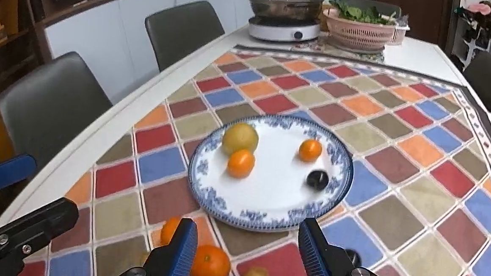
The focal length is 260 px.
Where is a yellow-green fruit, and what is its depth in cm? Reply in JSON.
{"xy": [240, 136], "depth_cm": 34.4}
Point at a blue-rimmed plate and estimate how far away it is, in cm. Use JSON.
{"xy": [273, 198], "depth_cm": 31.0}
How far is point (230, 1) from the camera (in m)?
1.764
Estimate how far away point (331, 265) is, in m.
0.084
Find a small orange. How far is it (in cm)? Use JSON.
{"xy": [209, 270], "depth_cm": 21.7}
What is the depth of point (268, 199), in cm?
30.9
